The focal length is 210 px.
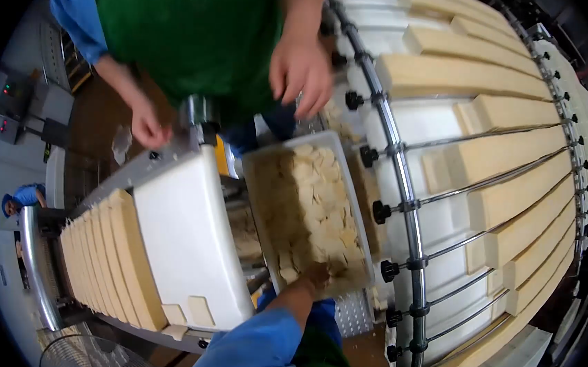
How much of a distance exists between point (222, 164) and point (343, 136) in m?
0.78

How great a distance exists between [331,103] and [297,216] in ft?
2.69

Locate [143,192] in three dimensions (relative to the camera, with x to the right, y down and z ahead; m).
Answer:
(-0.394, 0.022, 0.451)

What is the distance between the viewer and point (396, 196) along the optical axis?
31.4cm

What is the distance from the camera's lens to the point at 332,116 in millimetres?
1286

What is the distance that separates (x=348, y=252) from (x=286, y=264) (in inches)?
10.20

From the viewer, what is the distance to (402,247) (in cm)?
31.8

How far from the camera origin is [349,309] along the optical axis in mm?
1143

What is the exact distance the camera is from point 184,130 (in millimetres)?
431

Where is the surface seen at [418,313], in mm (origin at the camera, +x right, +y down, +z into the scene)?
(208, 218, 261)

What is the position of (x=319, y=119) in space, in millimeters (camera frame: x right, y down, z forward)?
(156, -395, 1271)

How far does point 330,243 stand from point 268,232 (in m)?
0.25

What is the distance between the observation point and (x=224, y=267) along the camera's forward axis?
394mm

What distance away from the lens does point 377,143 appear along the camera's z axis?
13.68 inches

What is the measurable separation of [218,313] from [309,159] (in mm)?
671

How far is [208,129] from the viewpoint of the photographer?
444 mm

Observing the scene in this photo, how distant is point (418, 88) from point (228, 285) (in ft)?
1.82

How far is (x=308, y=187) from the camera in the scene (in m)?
0.84
